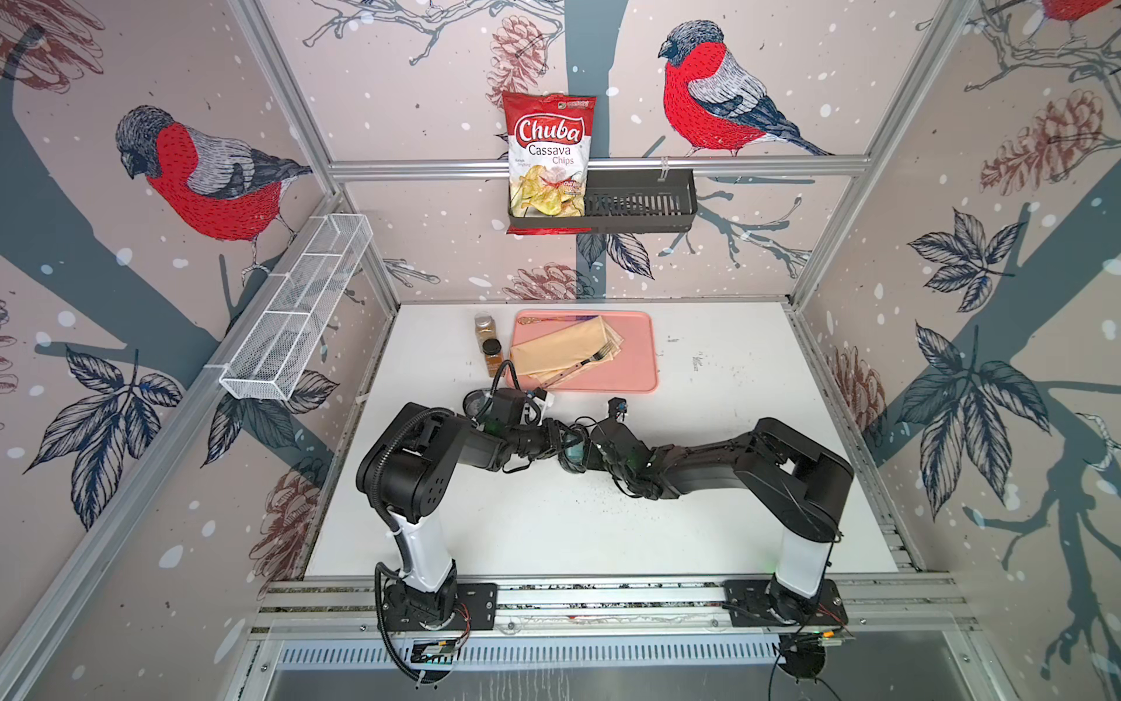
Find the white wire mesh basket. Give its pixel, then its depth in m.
(329, 247), 0.910 m
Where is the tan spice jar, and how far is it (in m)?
(484, 326), 1.046 m
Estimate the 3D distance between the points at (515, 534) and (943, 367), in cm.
85.5
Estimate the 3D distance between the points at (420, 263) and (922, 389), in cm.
119.2
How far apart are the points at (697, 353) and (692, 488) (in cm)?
53.3
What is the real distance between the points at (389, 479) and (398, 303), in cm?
86.4
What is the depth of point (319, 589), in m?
0.780
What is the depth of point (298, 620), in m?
0.742
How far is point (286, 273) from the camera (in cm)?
78.2
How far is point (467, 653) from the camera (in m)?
0.711
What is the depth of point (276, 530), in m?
0.799
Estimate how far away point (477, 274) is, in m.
1.198
